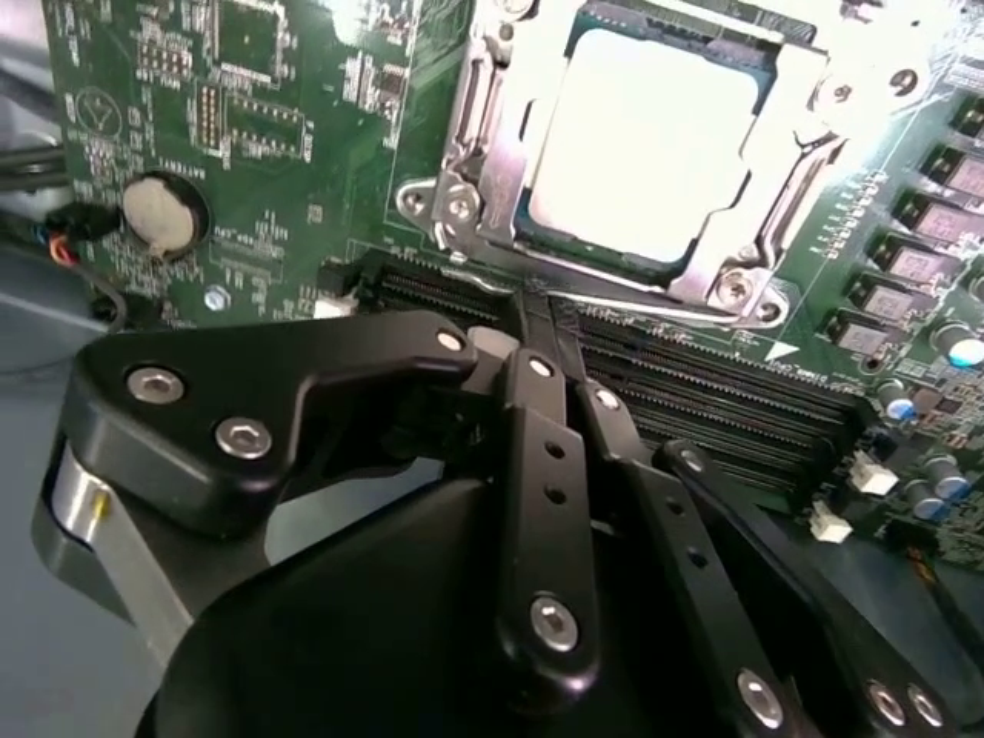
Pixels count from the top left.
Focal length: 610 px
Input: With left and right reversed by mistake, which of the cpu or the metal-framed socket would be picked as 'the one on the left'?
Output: the cpu
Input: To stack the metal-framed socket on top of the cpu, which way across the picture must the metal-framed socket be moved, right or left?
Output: right
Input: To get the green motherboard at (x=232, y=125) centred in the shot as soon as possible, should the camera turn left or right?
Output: left
